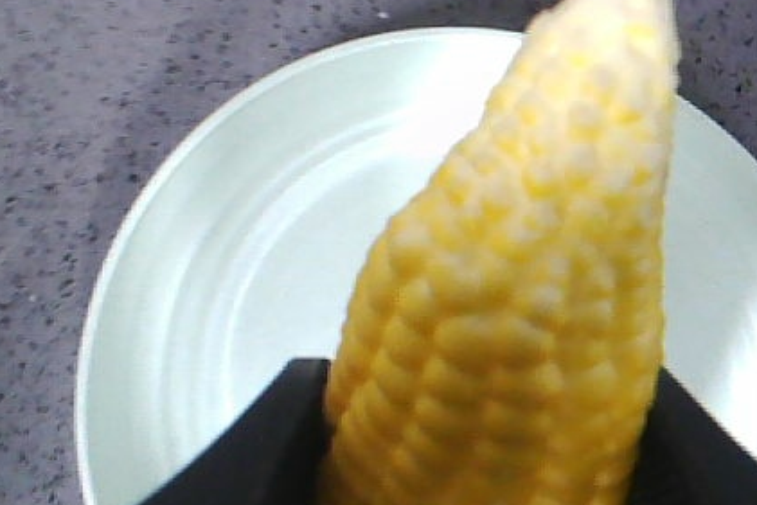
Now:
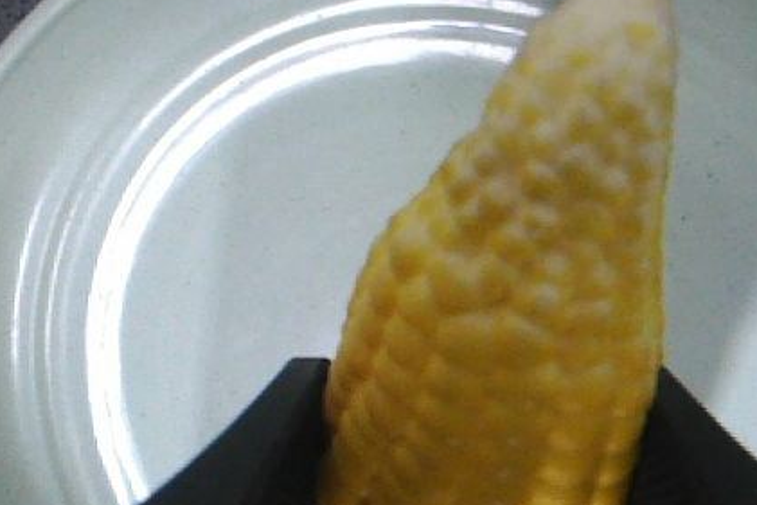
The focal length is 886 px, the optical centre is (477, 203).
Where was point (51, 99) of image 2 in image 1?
[217, 172]
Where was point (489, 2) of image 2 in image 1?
hidden
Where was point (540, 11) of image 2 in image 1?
hidden
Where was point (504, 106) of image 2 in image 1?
moved
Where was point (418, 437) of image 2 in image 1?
moved
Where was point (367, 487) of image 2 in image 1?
moved
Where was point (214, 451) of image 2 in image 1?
on the gripper
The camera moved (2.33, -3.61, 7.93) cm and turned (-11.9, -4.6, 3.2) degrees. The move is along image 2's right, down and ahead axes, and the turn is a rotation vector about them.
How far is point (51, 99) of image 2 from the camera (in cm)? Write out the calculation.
Match in image 1: (217, 172)
Lens distortion: small
With the camera's turn undone = (217, 172) rotated by (11.9, 4.6, -3.2) degrees = (280, -1)
Parallax in x = 280 − 51 = 229 px
Pixels from centre = 280 − 477 = -197 px
Depth = (focal length × move right − pixels from centre × move ahead) ÷ parallax = (886 × 2.33 − (-197) × 7.93) ÷ 229 = (2064.38 − (-1562.21)) ÷ 229 = 3626.59 ÷ 229 = 15.8 cm
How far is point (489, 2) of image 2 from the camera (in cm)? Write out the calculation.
Match in image 1: hidden, so can't triangulate
Depth by eye ≈ 14.1 cm
